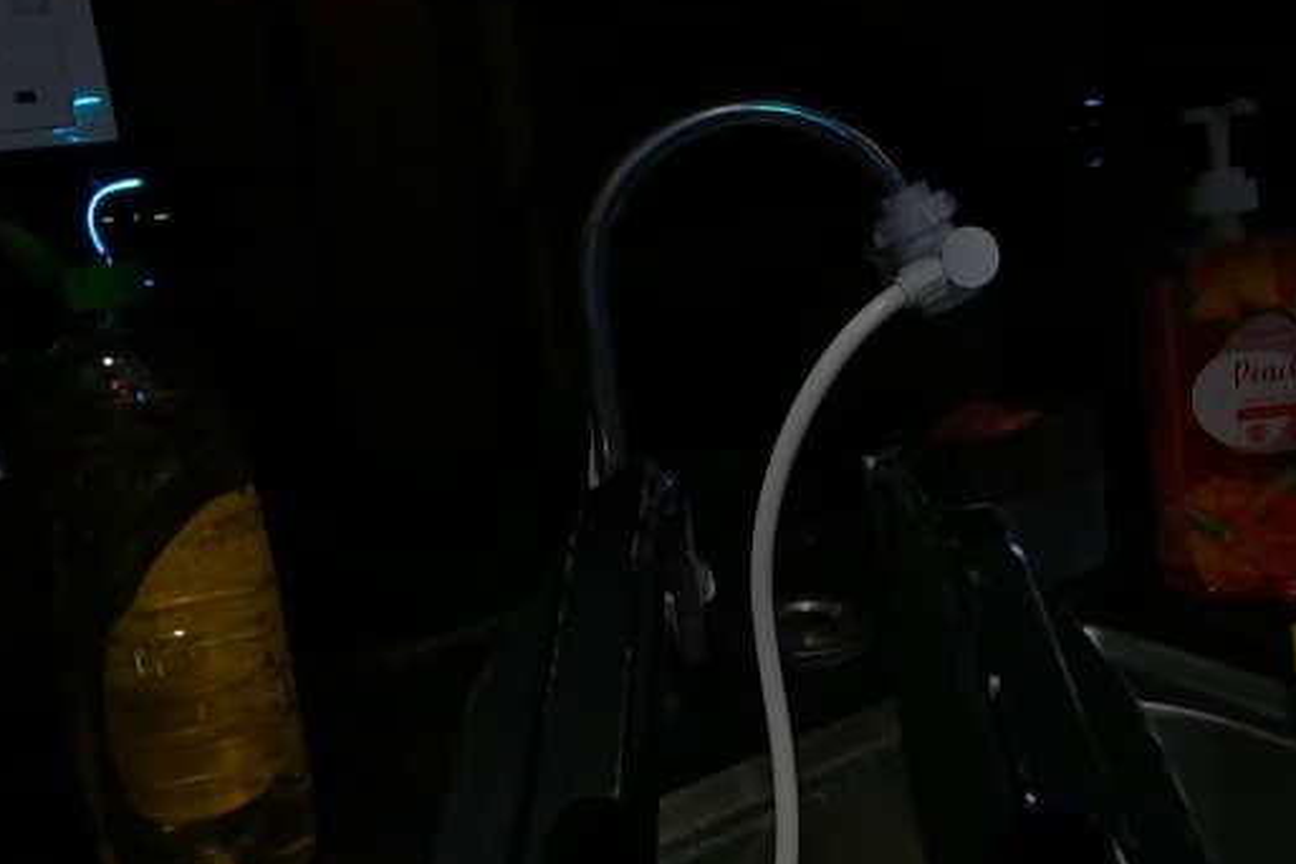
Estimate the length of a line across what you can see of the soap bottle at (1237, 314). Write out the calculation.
True span ≈ 26.8 cm
Edges: (1226, 107), (1253, 597)
Span in pixels = √((1253 − 1226)² + (597 − 107)²) = 491 px
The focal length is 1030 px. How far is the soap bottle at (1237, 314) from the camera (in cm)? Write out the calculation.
Depth = focal length × true span ÷ span in pixels = 1030 × 26.8 ÷ 491 = 56.2 cm
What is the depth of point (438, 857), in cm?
6.5
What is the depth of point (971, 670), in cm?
7.5
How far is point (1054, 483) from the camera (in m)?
0.608
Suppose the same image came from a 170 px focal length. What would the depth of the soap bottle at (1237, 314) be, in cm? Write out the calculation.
Depth = focal length × true span ÷ span in pixels = 170 × 26.8 ÷ 491 = 9.3 cm
